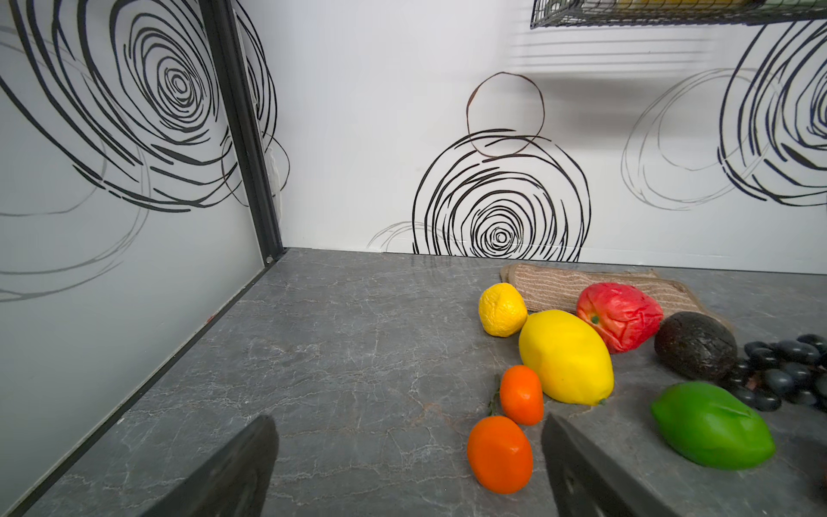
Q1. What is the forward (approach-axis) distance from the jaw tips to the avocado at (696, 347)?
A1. 0.14 metres

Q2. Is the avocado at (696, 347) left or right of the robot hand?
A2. right

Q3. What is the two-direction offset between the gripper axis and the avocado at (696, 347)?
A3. right: 0.26 metres, then down: 0.10 metres

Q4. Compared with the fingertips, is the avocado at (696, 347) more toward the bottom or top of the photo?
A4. top

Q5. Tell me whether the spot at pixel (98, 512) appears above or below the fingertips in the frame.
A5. below

